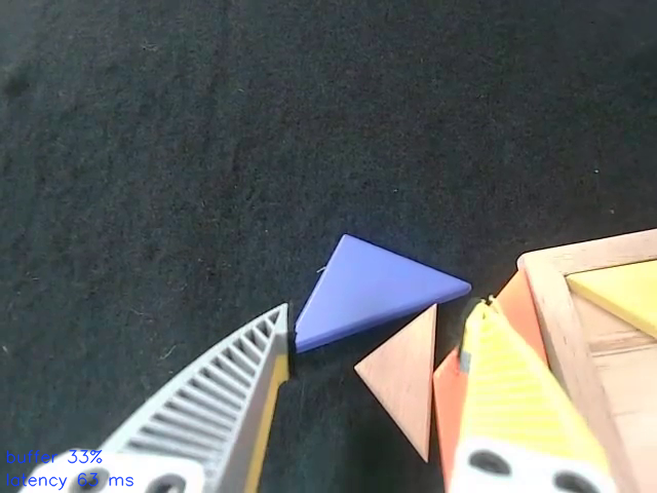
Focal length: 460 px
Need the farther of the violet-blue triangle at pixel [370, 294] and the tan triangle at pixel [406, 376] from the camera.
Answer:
the violet-blue triangle
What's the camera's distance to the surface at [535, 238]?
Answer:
171 mm
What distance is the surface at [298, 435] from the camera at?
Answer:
156 mm
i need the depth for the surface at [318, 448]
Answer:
154 mm
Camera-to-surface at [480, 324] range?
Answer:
117 mm
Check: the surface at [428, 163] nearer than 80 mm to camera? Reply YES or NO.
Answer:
NO
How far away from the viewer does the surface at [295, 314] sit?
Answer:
172 mm
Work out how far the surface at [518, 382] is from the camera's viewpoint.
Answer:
94 mm
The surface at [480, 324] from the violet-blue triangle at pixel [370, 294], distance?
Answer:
54 mm
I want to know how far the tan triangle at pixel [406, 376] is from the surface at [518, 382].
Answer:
53 mm
